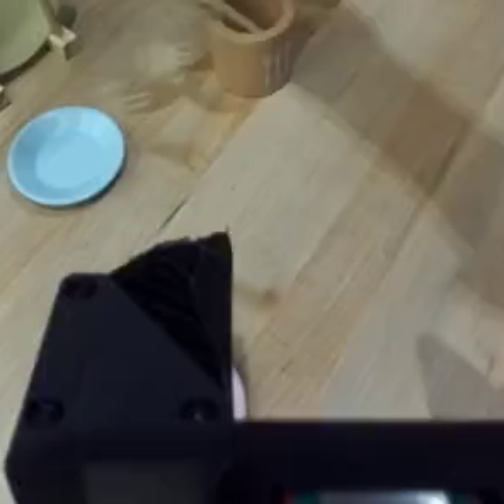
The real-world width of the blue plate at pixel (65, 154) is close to 3.1 inches.
